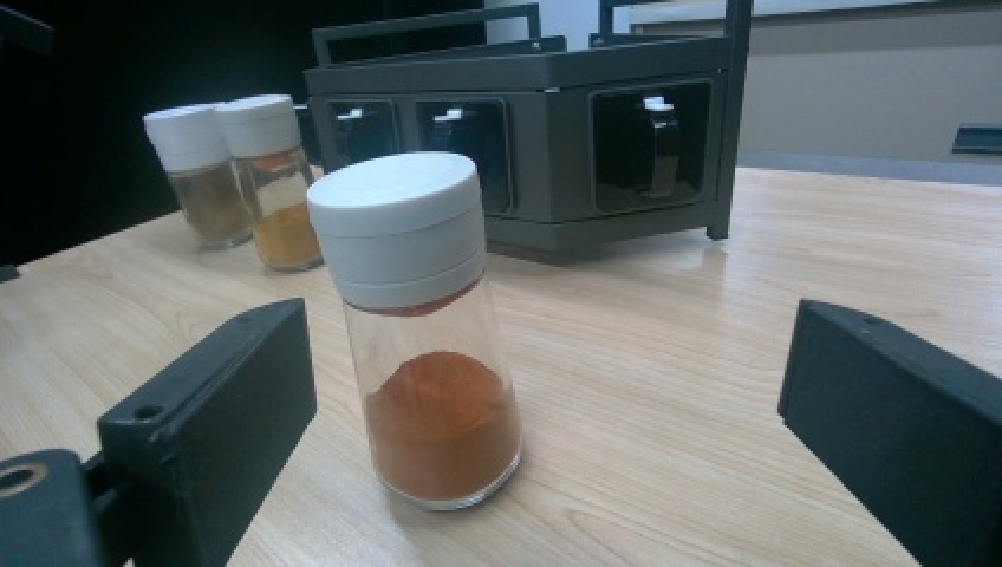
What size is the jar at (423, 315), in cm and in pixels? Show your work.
True span ≈ 15.1 cm
Opposite edges: (384, 159), (471, 505)
Span in the image = √((471 - 384)² + (505 - 159)²) = 357 px
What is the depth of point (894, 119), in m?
1.371
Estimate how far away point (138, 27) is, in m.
0.872
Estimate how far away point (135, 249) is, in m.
0.603
